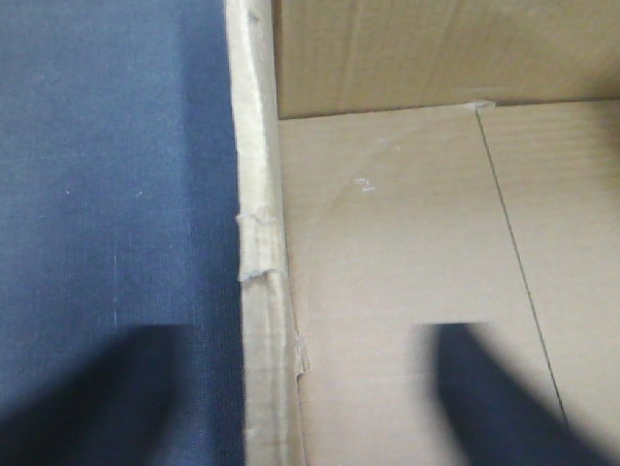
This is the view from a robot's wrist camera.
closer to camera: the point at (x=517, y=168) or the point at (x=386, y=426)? point at (x=386, y=426)
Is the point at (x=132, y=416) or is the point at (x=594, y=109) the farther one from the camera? point at (x=594, y=109)
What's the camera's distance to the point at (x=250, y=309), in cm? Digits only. 10.7
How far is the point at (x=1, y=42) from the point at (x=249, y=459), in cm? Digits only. 40.1
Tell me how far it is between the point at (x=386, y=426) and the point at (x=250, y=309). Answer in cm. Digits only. 19.0
